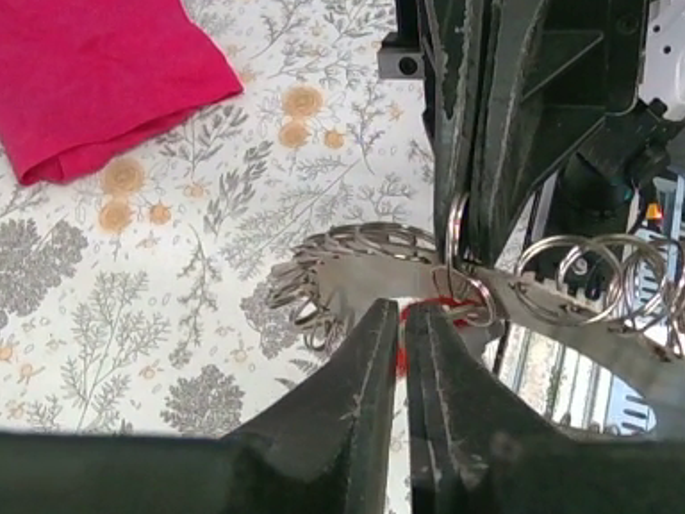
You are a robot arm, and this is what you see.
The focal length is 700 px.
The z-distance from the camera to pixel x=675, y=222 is 61 centimeters.
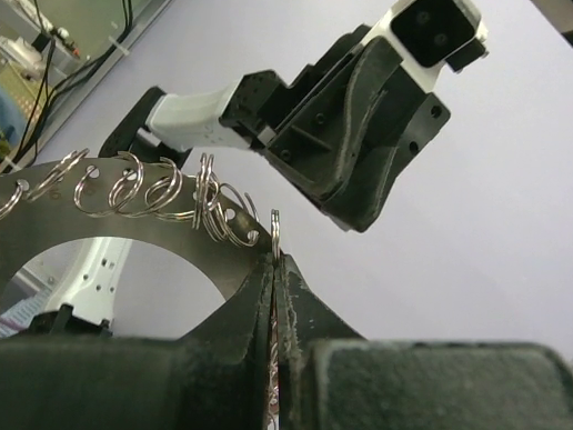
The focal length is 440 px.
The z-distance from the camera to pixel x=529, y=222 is 81 centimeters.
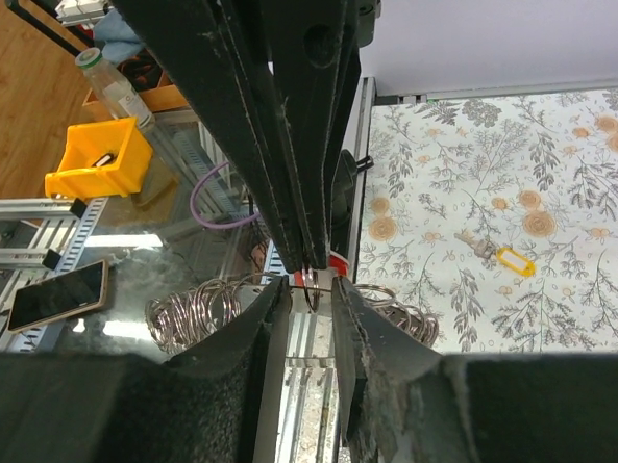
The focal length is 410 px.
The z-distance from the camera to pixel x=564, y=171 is 56 centimeters.
